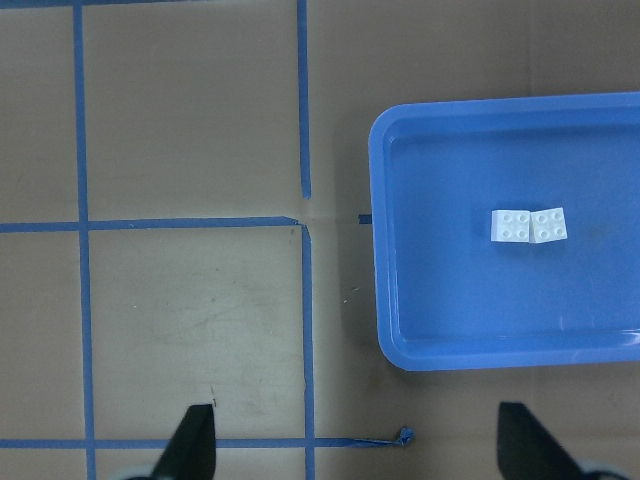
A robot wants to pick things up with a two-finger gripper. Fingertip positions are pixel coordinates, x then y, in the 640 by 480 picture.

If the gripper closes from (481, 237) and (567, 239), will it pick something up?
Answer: Yes

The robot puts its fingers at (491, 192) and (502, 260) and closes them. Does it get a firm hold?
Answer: Yes

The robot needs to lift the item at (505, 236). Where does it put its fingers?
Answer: [[524, 200], [524, 252]]

